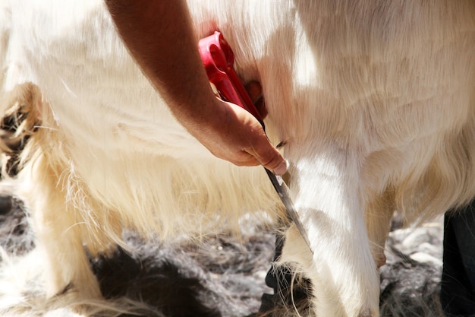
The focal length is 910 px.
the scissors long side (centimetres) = 30
